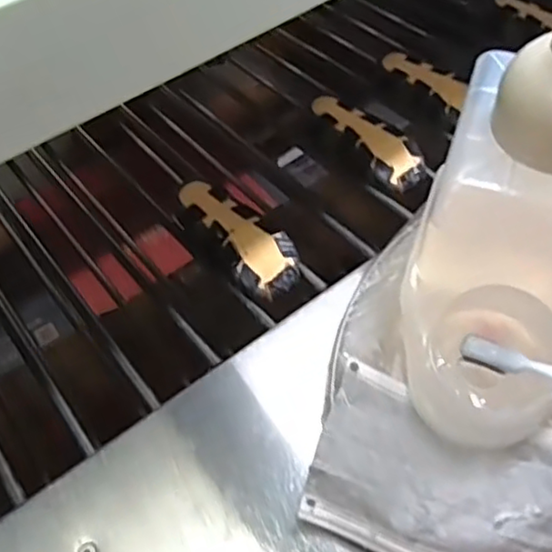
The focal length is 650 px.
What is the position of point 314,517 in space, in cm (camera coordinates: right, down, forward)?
(2.5, 16.5, 46.7)

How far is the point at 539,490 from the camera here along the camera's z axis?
1.512 feet

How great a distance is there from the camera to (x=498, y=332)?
50.8 centimetres

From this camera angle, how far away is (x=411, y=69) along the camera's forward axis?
2.580 feet

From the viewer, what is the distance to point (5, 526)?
19.03 inches

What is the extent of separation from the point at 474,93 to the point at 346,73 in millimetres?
358

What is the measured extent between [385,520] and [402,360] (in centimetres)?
13.3

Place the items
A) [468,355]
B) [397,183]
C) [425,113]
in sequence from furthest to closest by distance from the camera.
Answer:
[425,113] > [397,183] > [468,355]

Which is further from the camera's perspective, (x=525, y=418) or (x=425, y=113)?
(x=425, y=113)

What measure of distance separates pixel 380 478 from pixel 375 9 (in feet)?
2.058

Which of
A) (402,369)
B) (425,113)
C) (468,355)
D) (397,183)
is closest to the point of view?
(468,355)

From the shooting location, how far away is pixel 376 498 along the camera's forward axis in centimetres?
45.4

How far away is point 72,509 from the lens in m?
0.492

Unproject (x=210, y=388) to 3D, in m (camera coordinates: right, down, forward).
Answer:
(-0.116, 0.192, 1.136)

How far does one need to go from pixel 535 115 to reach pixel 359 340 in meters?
0.224

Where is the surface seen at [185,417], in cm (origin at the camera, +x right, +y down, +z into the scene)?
(-15.7, 23.7, 111.6)

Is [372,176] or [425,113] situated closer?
[372,176]

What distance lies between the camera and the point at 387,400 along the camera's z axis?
0.520 metres

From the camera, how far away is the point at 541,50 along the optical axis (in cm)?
39.8

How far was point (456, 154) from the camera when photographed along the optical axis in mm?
454

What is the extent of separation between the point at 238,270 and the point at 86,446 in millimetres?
209

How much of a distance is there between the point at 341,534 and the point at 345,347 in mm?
140

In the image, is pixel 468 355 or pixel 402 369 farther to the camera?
pixel 402 369
